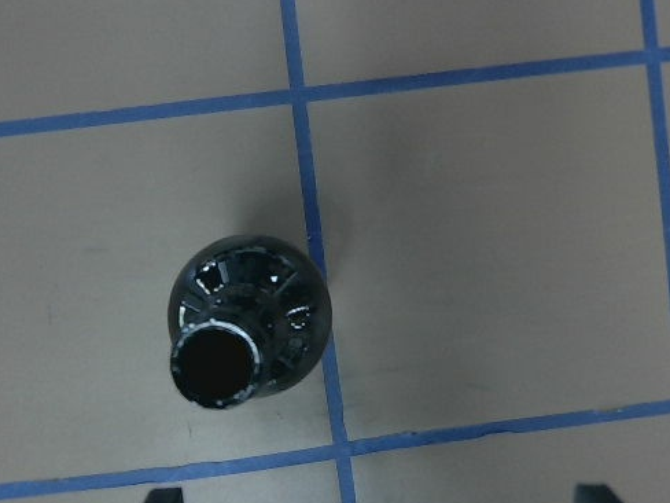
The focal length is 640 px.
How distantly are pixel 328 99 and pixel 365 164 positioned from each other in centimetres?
4.9

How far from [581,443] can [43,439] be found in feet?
1.205

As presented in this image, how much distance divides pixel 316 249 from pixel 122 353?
0.484 ft

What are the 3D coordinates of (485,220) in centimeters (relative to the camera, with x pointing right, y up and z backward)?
(10.2, 2.1, -43.2)

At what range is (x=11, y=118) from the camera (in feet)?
1.365

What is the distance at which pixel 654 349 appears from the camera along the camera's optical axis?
17.30 inches

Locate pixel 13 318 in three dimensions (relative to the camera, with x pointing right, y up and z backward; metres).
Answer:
(-0.214, -0.044, -0.419)

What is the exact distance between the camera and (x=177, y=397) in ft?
1.392

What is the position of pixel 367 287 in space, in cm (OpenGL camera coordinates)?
(2.2, -2.5, -42.9)

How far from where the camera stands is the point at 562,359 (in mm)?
436

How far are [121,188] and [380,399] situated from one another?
224 mm

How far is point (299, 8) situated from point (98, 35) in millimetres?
133

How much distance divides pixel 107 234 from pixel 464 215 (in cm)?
23.9

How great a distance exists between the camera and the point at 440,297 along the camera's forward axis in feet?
1.416

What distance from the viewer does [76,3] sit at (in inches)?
16.39

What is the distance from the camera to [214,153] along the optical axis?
1.386 ft

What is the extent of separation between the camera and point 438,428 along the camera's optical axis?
0.433m

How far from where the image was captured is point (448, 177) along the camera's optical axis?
0.430 m
